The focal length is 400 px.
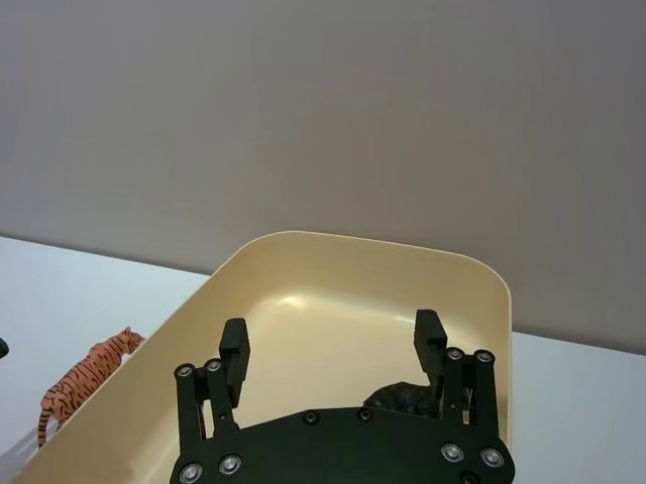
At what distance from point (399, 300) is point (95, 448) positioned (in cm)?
26.7

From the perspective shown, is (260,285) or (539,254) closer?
(539,254)

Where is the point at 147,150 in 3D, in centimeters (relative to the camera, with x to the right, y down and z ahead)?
(-17.8, -9.4, 40.5)

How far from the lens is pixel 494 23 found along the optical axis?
9.20 inches

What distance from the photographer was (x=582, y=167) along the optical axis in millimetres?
264

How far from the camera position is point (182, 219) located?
453 mm

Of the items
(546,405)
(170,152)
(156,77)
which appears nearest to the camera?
(546,405)

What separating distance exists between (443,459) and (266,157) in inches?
11.73

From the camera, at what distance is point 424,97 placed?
0.900 feet

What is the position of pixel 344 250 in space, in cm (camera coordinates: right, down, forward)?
(2.2, 0.8, 37.8)

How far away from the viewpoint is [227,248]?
45.6 cm

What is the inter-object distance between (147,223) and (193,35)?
0.247 m

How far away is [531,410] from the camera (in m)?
0.301

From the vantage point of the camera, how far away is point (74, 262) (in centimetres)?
53.5

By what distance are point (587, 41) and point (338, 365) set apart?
0.292m

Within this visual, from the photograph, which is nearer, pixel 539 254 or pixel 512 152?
pixel 512 152

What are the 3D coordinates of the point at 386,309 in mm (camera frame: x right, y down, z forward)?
(63, 65, 389)

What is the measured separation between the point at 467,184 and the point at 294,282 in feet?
0.662

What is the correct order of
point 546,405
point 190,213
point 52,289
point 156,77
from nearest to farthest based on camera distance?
1. point 546,405
2. point 156,77
3. point 190,213
4. point 52,289

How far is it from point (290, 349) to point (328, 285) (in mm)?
75

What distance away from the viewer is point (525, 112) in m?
0.256

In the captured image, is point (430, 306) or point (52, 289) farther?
point (52, 289)

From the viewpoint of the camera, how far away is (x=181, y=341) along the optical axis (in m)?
0.323
